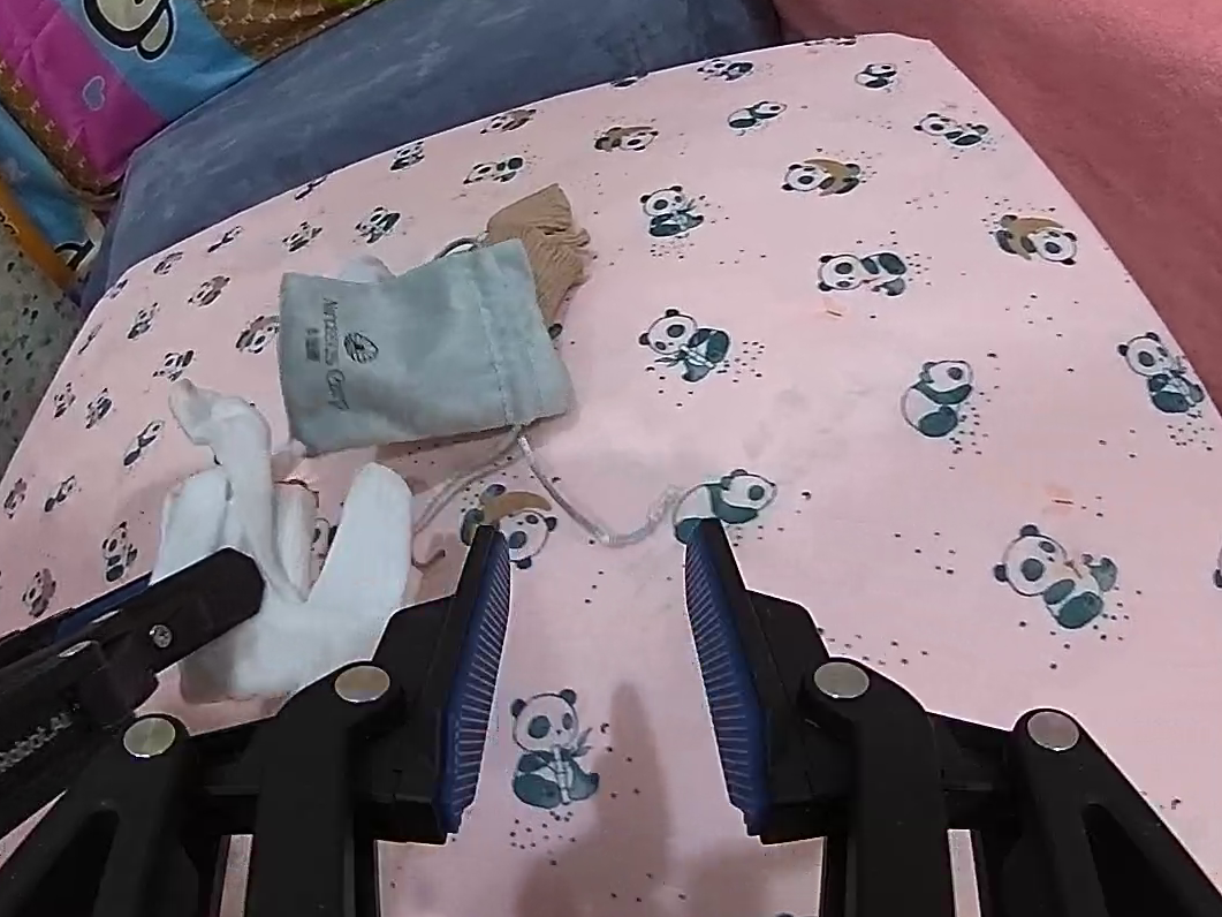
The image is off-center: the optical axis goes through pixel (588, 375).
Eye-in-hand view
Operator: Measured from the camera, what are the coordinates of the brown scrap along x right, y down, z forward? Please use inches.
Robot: (-0.9, -2.5, 11.9)
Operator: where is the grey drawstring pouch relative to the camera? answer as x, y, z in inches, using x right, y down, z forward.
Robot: (-2.4, -0.4, 9.5)
